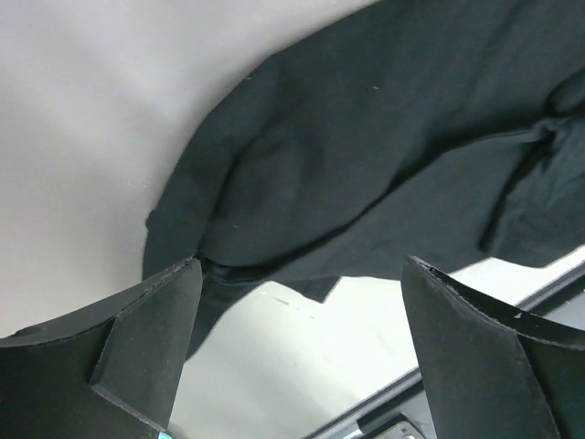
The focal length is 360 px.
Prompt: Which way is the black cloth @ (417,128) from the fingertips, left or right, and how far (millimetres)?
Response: 69 millimetres right

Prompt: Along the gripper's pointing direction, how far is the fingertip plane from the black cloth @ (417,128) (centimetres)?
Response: around 9.6 centimetres

